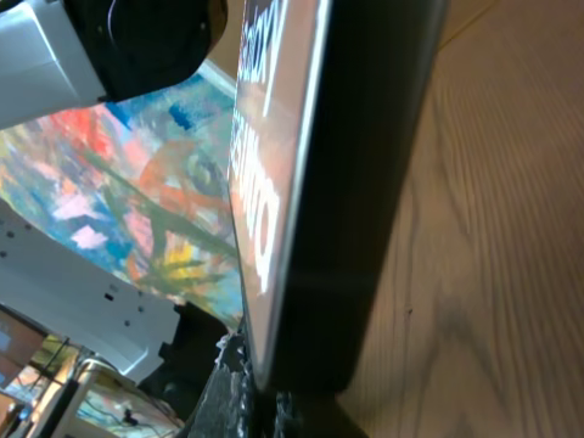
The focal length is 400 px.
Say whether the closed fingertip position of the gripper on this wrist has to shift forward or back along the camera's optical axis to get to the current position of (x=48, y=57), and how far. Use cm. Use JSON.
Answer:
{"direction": "forward", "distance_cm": 8.6}

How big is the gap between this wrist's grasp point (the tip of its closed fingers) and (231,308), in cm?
132.7

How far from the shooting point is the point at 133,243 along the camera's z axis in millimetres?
1229

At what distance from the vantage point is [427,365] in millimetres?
337

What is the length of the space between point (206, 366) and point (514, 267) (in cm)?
26.9

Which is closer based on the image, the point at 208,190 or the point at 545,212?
the point at 545,212

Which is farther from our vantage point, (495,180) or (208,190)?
(208,190)

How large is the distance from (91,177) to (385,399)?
0.996 meters

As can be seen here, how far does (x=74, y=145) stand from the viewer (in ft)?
3.257

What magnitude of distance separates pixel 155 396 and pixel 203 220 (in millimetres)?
801

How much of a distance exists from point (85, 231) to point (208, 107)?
67.4 centimetres

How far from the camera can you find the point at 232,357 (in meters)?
0.077

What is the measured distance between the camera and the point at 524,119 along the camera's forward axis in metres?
0.423

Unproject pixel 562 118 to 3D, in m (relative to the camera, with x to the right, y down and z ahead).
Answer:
(0.248, -0.092, 0.386)

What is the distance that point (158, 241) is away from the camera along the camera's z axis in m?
1.199

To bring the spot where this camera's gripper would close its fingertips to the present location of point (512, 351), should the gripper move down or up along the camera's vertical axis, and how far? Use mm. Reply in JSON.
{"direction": "down", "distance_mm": 59}

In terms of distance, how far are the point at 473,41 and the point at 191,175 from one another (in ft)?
2.202

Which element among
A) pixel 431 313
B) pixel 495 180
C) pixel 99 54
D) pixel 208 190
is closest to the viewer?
pixel 99 54

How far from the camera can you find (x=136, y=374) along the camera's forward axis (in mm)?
317

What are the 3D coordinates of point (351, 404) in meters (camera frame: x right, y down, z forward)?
(0.054, 0.173, 0.374)

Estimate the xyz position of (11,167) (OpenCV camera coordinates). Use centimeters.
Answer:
(-82.9, -15.3, 108.3)

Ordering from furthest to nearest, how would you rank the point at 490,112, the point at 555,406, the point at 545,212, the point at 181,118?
the point at 181,118
the point at 490,112
the point at 545,212
the point at 555,406

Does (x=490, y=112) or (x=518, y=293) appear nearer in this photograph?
(x=518, y=293)

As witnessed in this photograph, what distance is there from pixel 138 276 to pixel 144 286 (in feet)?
0.184

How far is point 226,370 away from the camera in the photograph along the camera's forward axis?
0.237 feet

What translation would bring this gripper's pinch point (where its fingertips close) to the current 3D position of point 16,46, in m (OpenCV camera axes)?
(-0.125, -0.119, 0.084)

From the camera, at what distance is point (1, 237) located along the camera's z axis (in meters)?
0.278
